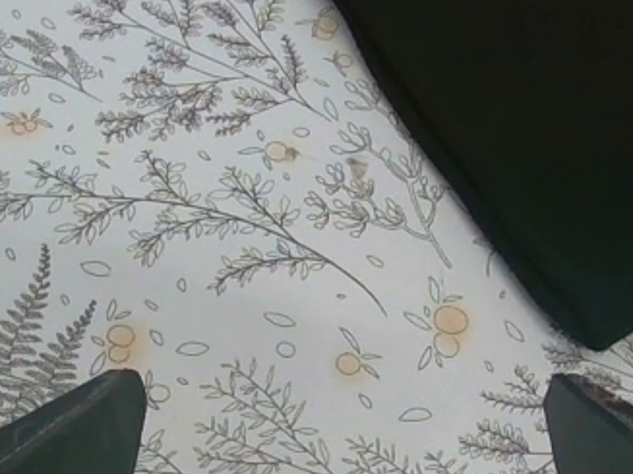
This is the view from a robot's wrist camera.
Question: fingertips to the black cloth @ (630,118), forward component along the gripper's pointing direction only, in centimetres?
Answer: 17 centimetres

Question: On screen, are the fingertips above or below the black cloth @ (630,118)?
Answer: below

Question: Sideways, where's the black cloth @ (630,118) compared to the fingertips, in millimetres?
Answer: right: 113 millimetres

